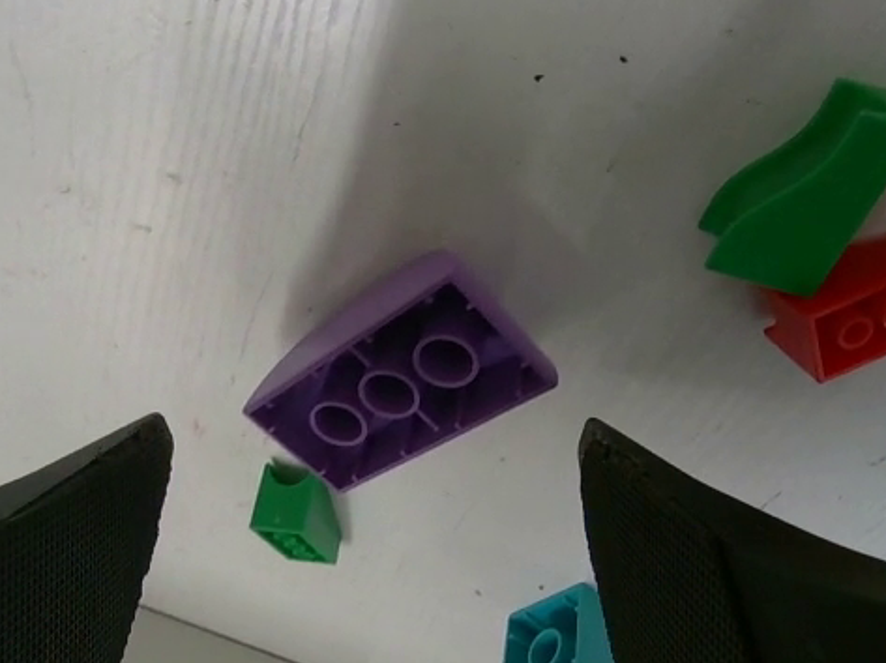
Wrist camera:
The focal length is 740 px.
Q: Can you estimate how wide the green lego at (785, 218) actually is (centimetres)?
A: roughly 2.0 cm
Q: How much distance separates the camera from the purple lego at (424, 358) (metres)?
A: roughly 0.147 m
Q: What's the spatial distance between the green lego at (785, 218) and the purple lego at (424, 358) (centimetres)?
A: roughly 6.9 cm
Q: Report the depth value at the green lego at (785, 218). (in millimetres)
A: roughly 118 mm
